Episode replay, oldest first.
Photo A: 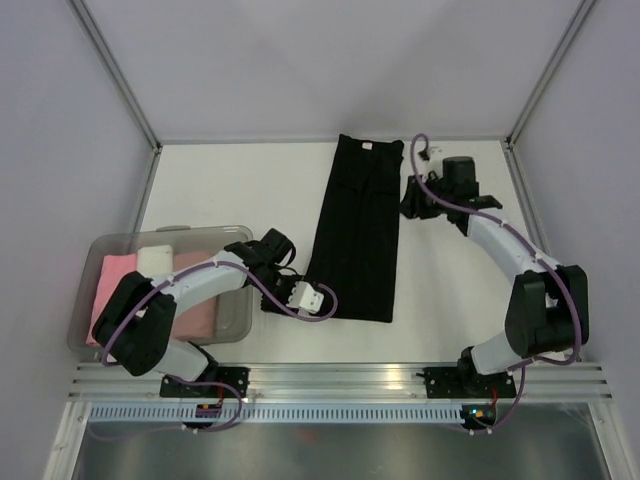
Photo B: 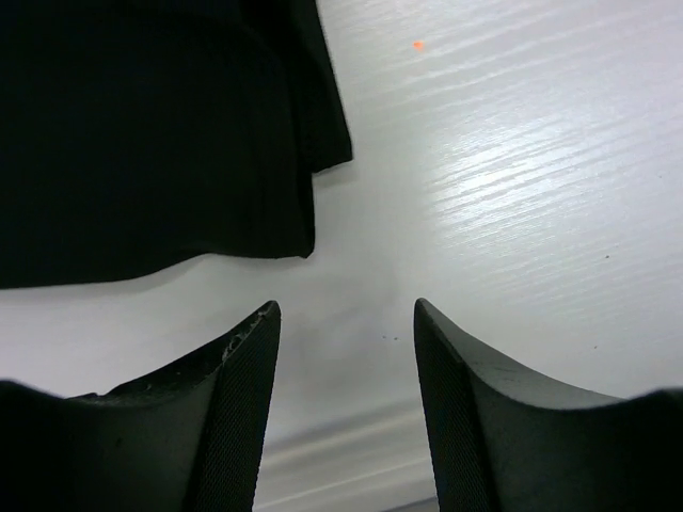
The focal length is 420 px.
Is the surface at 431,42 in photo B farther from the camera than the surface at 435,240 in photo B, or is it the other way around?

surface at 435,240 in photo B

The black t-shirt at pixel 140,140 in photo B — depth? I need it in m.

0.151

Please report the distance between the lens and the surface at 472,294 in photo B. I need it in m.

0.168

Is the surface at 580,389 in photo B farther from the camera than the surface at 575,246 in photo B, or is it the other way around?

surface at 575,246 in photo B

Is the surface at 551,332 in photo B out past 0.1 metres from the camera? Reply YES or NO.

YES

